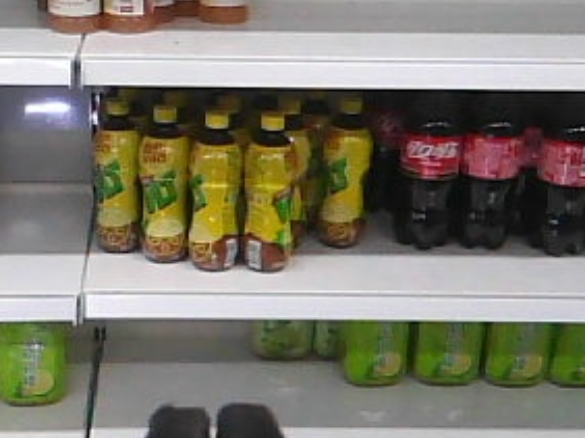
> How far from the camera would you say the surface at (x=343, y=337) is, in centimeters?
158.3 centimeters.
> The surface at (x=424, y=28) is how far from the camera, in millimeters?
It's 1338 millimeters away.
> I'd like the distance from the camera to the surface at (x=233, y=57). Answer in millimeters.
Looks like 1166 millimeters.
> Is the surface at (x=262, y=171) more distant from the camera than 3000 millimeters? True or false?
False
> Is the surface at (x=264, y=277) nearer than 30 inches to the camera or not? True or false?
False
